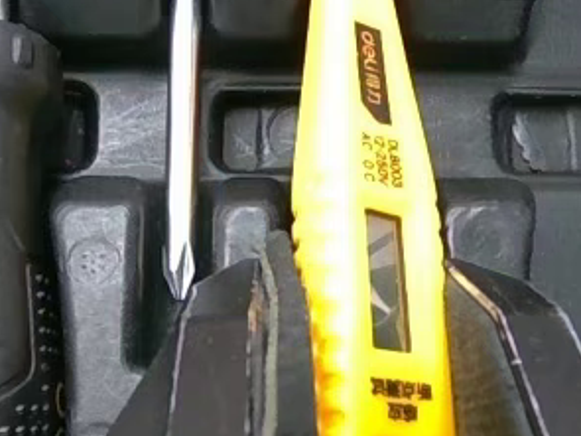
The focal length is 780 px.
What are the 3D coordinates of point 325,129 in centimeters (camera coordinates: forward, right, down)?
(9.5, 0.4, -1.1)

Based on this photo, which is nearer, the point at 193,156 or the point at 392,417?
the point at 392,417

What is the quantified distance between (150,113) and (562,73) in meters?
0.06

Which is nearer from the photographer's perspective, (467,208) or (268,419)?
(268,419)

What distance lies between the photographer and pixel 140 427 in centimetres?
6.6

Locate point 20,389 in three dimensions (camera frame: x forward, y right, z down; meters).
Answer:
(0.086, -0.030, 0.019)

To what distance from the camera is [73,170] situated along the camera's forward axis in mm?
110

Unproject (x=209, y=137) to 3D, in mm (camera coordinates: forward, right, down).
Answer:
(115, -12, -12)

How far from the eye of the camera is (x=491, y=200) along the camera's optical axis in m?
0.11

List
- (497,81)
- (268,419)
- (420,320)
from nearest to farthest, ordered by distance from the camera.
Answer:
(268,419) → (420,320) → (497,81)

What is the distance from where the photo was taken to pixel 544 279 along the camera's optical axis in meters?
0.11

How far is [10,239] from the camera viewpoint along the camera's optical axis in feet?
0.31

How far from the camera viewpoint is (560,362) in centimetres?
6.9

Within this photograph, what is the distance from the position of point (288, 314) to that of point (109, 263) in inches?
1.21

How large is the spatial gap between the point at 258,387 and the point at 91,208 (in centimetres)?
4.3

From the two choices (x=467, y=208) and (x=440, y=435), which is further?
(x=467, y=208)

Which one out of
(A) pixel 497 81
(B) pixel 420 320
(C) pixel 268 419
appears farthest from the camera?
(A) pixel 497 81

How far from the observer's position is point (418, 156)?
0.10 m

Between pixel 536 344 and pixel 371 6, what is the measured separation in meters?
0.05

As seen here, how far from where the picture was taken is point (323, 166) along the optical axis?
0.305ft

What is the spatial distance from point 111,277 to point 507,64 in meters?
0.07

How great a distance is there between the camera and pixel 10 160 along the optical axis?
9.7cm
